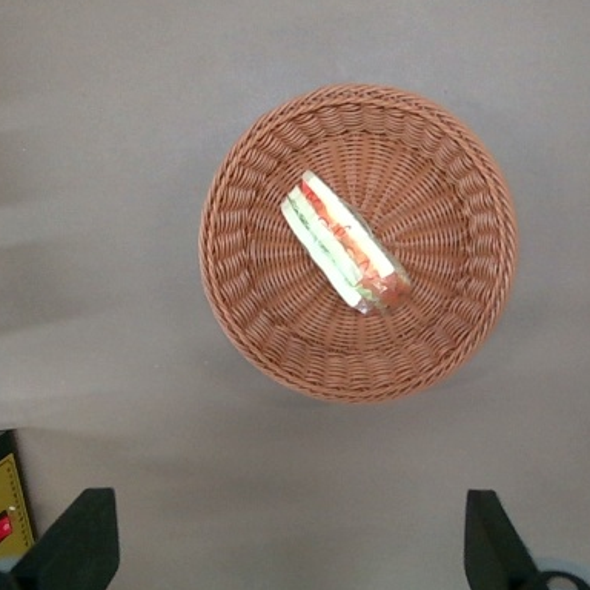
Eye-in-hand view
Question: Which sideways nudge to the wedge located at column 340, row 240 is the risky one with the weave located at column 246, row 303 nearby, left or right from the camera's view?
[a] right
[b] left
Answer: b

Question: If the arm must approach the weave located at column 246, row 303 from the side without crossing over the wedge located at column 340, row 240 in the image, should it come from the right or left?
[a] right
[b] left
Answer: b

